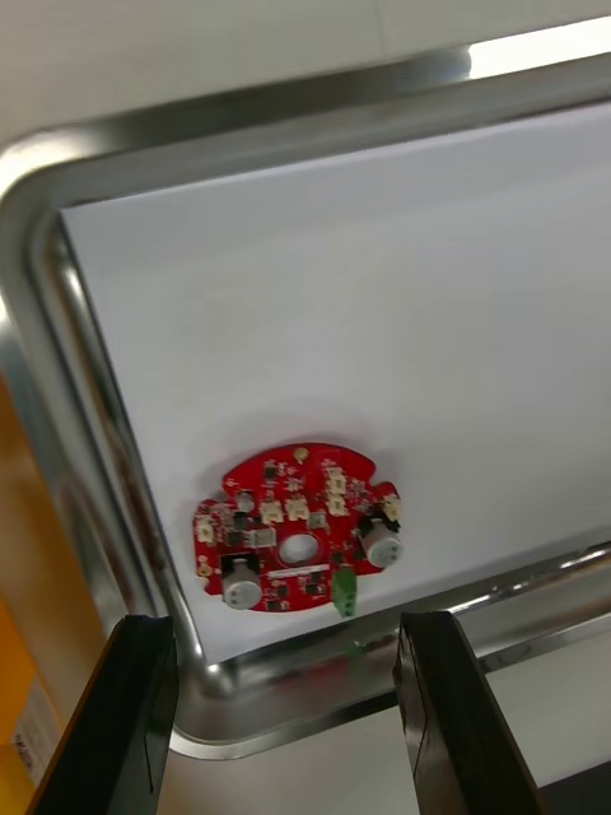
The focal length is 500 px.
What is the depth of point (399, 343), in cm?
21.6
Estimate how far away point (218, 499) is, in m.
0.22
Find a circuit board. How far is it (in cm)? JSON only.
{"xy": [292, 527], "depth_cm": 21.7}
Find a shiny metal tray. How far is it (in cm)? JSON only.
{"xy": [51, 354], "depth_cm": 17.7}
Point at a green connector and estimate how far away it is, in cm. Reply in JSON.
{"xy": [343, 583], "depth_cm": 22.5}
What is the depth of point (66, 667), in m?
0.23
